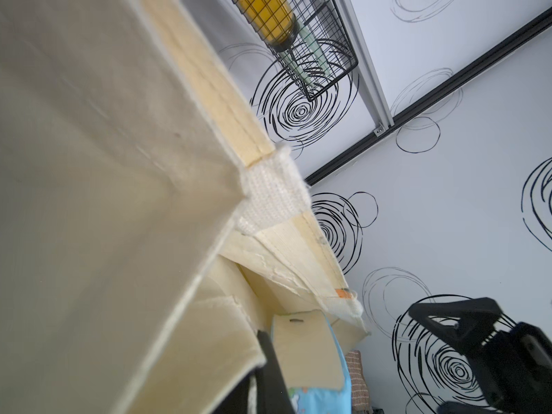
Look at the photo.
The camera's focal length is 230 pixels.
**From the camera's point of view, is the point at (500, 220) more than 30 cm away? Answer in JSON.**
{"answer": true}

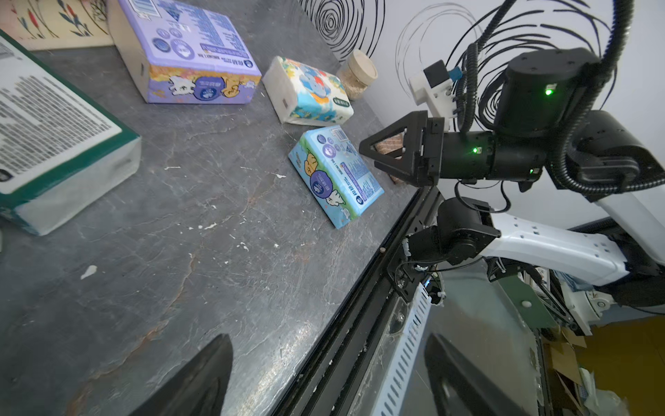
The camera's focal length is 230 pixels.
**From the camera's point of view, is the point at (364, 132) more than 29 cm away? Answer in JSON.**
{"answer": true}

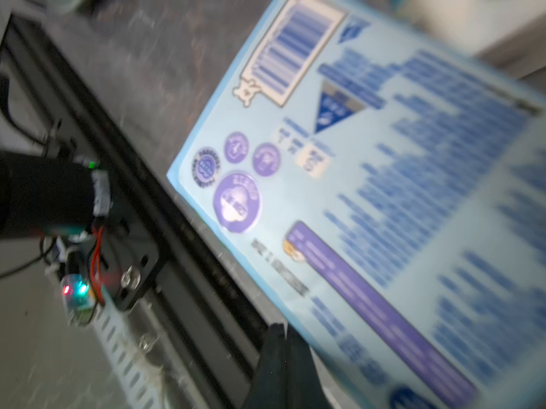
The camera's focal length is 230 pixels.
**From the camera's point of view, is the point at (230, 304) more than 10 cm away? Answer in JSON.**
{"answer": true}

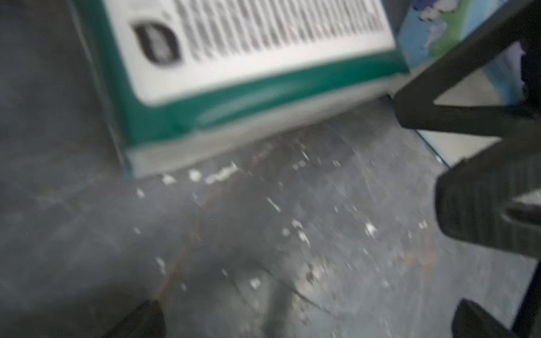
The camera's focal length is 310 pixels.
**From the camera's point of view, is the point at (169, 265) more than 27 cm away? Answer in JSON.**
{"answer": false}

